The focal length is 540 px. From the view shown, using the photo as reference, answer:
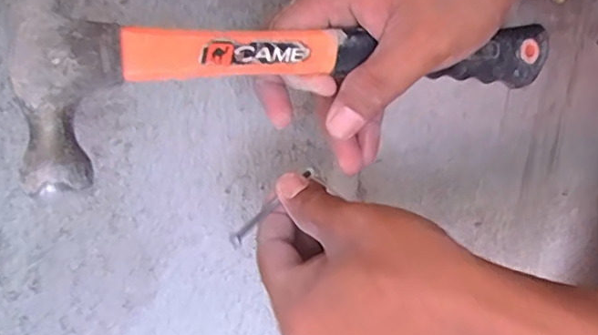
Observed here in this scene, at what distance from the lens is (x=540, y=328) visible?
20.6 centimetres

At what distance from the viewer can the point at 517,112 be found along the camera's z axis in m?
0.419

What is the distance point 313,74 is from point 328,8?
33 mm

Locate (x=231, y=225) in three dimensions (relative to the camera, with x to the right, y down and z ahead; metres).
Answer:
(-0.052, 0.044, 0.425)

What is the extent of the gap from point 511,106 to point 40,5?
0.337m

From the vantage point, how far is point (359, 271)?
240 mm

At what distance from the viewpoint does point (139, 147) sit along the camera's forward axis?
1.213ft

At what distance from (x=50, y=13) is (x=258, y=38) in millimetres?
89

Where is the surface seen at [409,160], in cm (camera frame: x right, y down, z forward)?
(8.2, -0.6, 40.2)

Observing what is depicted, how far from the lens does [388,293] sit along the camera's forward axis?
22.9 centimetres

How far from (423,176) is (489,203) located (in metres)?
0.079

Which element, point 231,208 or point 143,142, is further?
point 231,208

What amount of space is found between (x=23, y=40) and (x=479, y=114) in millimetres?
316

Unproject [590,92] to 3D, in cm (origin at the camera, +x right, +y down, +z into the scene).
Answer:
(24.0, -6.2, 44.0)

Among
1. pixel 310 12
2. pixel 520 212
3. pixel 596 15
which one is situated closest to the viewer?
pixel 310 12

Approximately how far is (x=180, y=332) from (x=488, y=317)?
300 mm

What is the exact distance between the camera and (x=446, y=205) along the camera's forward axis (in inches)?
17.00

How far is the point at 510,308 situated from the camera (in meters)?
0.212

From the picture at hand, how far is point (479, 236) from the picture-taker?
0.462m

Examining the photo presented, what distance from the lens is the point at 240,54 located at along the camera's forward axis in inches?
9.75

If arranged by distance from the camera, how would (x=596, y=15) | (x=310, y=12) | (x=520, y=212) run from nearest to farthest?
1. (x=310, y=12)
2. (x=596, y=15)
3. (x=520, y=212)

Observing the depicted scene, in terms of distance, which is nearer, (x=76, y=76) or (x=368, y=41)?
(x=76, y=76)

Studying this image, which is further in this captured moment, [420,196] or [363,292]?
[420,196]
